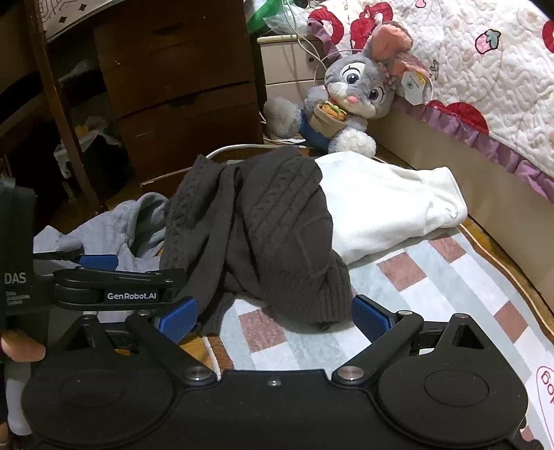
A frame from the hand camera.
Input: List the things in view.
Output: Gripper, knitted garment, white cloth, grey cloth, checked mat, plush rabbit, drawers, quilt, cables
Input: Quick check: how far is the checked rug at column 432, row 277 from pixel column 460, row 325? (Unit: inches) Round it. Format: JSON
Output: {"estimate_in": 15}
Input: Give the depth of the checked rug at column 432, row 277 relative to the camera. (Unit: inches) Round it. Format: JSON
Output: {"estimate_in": 15}
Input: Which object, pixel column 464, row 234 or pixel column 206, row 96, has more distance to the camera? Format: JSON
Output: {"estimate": "pixel column 206, row 96"}
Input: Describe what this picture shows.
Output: A black gripper is held over a checked mat with dark grey, light grey and white cloth items on it, with a plush rabbit, dark drawers and a patterned quilt behind.
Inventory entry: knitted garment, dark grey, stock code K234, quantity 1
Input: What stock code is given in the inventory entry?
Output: K234
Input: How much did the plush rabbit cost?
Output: The photo doesn't show what it cost.
